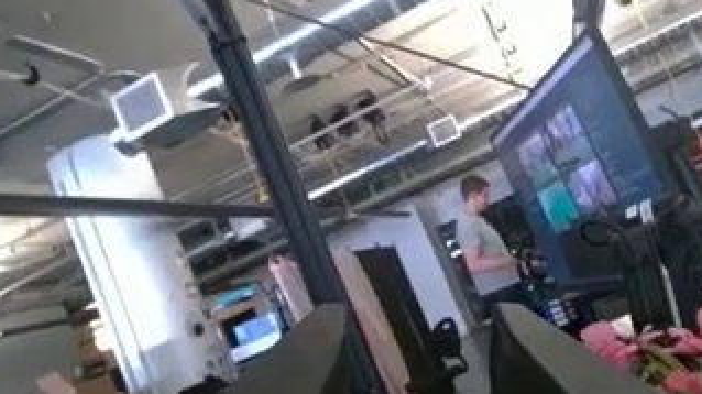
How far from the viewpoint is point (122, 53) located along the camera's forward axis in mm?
3703

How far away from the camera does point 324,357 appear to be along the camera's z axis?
0.085 meters

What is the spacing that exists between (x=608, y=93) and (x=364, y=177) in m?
4.116

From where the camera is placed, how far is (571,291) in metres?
1.618

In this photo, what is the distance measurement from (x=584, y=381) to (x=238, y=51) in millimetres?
821

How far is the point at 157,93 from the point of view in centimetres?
348.0

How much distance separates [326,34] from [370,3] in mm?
259

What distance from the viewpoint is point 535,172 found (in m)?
1.514

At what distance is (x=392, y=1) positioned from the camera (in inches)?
136.04

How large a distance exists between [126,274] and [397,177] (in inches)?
79.32

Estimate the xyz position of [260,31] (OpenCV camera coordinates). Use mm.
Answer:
(-446, -815, 3549)

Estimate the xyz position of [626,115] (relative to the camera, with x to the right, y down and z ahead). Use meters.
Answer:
(0.409, -0.120, 1.056)

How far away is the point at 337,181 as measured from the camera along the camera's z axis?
17.009 feet

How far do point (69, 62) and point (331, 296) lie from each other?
3243 millimetres

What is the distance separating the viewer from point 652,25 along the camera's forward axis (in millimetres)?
4932

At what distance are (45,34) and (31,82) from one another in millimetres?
329

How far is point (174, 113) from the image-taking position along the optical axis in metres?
3.459

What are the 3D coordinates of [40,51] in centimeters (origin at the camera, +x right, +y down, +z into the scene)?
(-150.7, -70.3, 346.4)

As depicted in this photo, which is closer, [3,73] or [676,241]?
[676,241]
